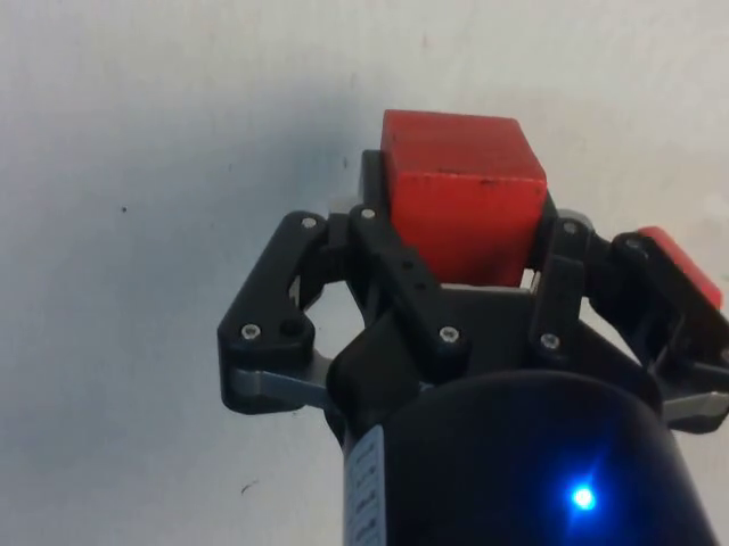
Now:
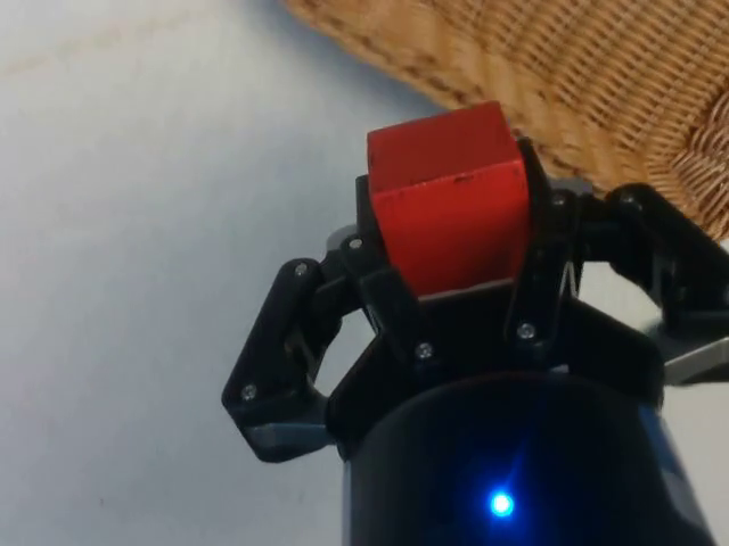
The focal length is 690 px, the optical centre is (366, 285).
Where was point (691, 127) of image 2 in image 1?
out of view
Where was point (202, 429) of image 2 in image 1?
[299, 160]
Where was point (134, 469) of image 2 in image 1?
[189, 182]
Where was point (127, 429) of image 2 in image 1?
[207, 119]
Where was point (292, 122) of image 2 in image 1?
out of view
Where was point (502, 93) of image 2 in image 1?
out of view
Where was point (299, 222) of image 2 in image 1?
out of view
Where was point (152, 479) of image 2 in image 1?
[204, 205]
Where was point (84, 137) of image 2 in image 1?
out of view
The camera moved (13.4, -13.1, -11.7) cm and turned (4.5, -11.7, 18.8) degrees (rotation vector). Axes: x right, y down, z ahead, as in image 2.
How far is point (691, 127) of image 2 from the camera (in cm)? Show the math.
Same point in image 1: out of view, so can't triangulate
Estimated depth ≈ 40.6 cm
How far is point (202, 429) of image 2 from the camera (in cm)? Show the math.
Same point in image 1: (299, 160)
Lens distortion: small
Without the rotation = (299, 160) rotated by (-4.5, 11.7, -18.8) degrees = (410, 220)
Shift in y = 220 − 429 = -209 px
Pixels from centre = 220 − 285 = -65 px
Depth = (focal length × move down − pixels from centre × move ahead) ÷ shift = (690 × (-13.1) − (-65) × (-11.7)) ÷ (-209) = (-9039 − 760.5) ÷ (-209) = -9799.5 ÷ (-209) = 46.9 cm
